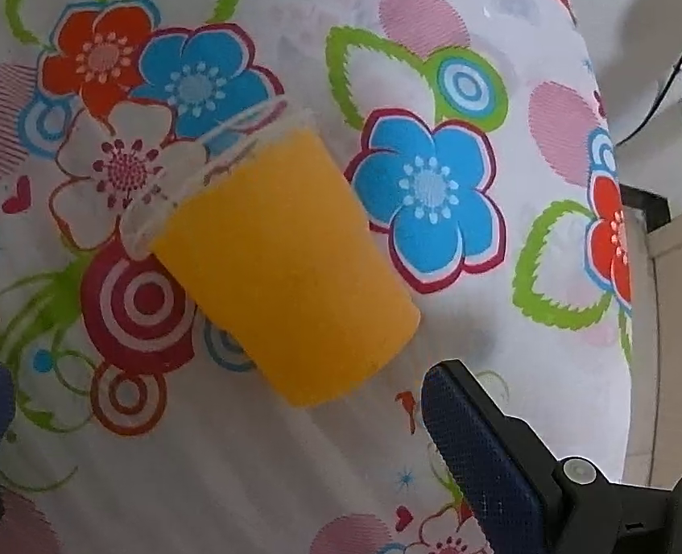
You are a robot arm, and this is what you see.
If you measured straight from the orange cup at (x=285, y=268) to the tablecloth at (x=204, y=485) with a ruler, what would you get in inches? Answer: 3.7
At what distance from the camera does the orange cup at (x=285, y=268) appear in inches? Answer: 5.2
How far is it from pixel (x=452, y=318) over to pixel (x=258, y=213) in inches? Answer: 4.3
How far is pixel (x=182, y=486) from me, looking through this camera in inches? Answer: 6.6
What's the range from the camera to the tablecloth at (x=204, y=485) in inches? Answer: 6.6
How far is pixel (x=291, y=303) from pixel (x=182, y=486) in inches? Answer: 3.5
